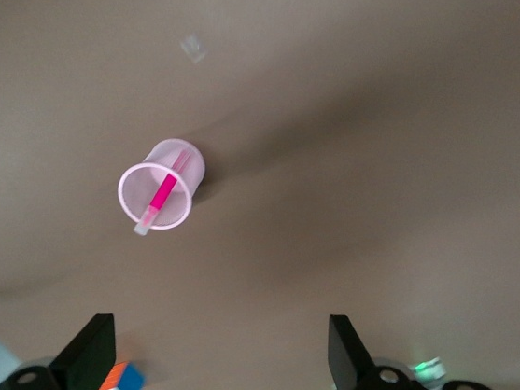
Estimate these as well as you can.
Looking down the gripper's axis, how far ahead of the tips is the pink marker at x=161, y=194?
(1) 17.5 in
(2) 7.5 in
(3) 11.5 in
3
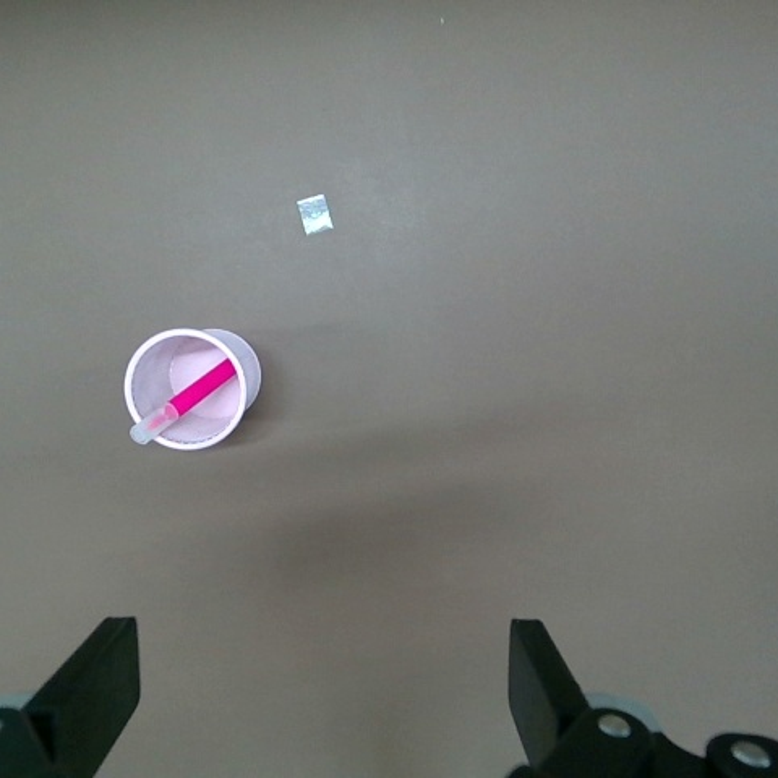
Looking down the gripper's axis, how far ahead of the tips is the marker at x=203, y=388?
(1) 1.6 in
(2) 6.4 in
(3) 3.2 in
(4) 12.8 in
4
